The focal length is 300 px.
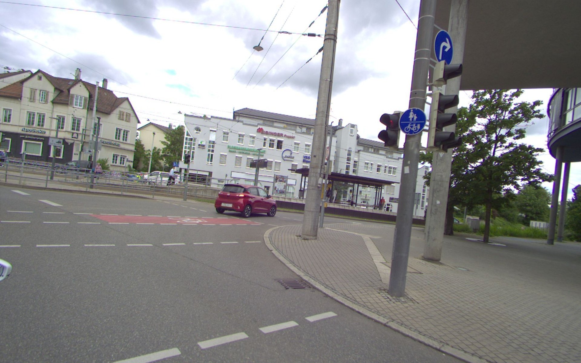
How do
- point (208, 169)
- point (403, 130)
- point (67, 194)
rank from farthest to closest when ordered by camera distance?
point (208, 169), point (67, 194), point (403, 130)

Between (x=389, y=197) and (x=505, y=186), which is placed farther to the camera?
(x=389, y=197)

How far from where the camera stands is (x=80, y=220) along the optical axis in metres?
7.94

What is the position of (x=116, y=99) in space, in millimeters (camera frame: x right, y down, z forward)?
(-28101, -13965, 47881)

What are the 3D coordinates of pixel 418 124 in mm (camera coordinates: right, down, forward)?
(1970, -978, 4651)

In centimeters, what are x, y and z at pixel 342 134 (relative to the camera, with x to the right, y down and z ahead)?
(842, -872, 4929)

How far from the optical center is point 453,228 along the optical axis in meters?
23.0

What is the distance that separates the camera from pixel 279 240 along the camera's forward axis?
862 centimetres

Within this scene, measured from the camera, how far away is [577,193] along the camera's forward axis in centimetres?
3206

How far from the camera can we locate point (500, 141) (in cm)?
1722

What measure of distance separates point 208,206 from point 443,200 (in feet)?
43.0

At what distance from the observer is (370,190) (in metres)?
53.0

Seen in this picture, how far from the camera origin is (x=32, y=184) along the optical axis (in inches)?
599

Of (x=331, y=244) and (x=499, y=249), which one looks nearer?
(x=331, y=244)

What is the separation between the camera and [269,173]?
45650mm

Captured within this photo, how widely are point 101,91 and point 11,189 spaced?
40.9 m

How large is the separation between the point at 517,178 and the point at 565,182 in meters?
13.2

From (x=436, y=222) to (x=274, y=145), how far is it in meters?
39.7

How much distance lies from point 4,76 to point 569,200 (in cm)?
7813

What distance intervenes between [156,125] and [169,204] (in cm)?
5141

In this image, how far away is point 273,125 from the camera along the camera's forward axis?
4586 centimetres

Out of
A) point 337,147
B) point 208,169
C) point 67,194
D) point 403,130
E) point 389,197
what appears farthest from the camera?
point 389,197

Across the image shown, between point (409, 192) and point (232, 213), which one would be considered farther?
point (409, 192)
